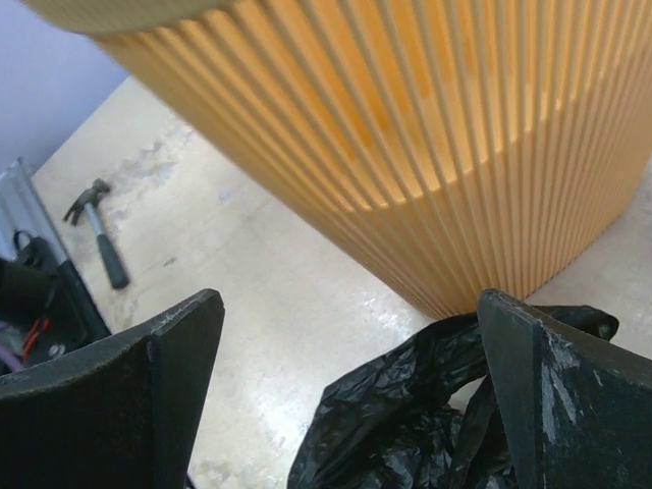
Question: so is the bin at [446, 124] left of the tool tip or what
1: No
2: Yes
Answer: 1: No

Question: Is the bin at [446, 124] still farther away than 1.8 cm along the line the tool tip is pointing?
1: Yes
2: No
Answer: 1: Yes

Question: Find the left/right offset of the trash bag at [389, 440] relative to the tips of the gripper. Round it.
Answer: 2 cm right.

